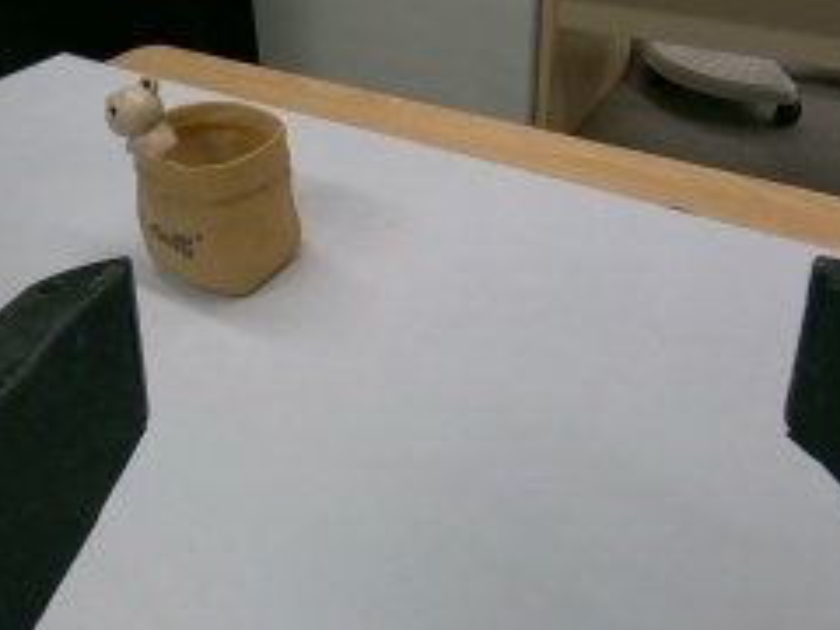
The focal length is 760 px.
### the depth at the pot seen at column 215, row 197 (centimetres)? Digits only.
35.4

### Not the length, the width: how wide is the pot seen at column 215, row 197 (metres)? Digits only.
0.081

